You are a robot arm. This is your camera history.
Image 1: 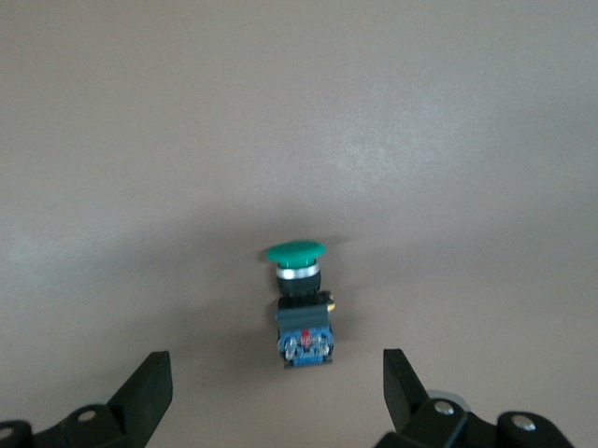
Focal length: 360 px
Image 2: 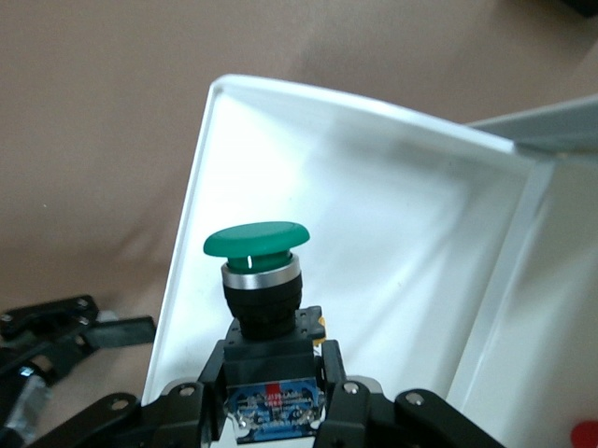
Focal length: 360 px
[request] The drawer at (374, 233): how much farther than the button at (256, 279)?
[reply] 0.098 metres.
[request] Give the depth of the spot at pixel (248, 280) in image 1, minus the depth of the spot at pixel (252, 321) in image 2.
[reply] 0.127 metres.
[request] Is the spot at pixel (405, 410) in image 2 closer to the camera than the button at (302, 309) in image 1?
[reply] Yes.
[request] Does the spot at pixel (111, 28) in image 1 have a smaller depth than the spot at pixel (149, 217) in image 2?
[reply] Yes.
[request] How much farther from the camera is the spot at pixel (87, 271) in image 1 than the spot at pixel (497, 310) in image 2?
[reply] 0.049 metres.
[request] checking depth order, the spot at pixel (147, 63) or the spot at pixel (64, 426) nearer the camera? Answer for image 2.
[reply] The spot at pixel (64, 426).
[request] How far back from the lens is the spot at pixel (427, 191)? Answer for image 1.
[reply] 0.249 metres.
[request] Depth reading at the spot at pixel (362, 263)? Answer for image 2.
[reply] 0.227 metres.
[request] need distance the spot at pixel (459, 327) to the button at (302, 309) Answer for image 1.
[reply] 0.118 metres.
